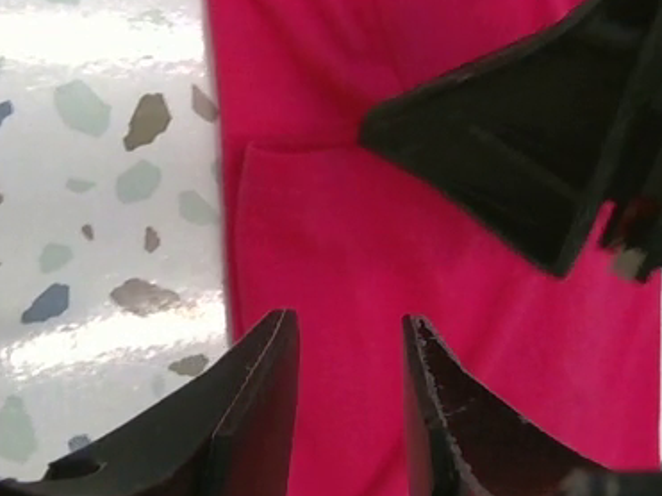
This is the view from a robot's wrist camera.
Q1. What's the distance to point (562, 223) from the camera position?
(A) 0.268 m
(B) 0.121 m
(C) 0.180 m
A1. C

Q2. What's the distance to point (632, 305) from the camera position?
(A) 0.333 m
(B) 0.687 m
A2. A

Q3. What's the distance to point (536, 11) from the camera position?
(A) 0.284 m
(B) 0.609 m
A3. A

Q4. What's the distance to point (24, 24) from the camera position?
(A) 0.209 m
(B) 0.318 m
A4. A

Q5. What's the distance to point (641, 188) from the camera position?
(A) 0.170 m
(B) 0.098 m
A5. A

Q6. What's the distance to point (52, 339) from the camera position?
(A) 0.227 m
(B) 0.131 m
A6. A

